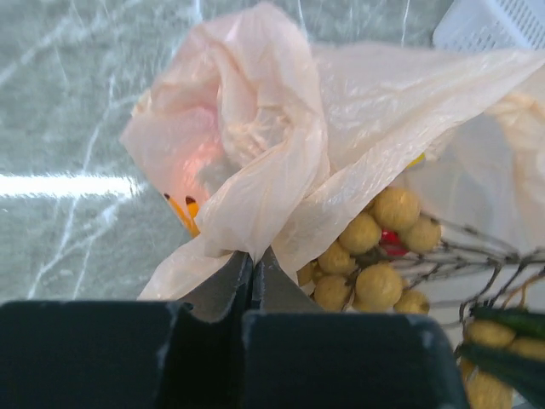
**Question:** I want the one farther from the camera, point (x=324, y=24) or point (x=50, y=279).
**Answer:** point (x=324, y=24)

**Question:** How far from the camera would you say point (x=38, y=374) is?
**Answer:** 1.2 inches

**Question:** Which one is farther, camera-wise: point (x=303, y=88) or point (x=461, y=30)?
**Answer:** point (x=461, y=30)

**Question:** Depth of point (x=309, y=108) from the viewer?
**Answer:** 6.0 inches

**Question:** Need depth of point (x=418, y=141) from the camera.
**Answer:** 6.3 inches

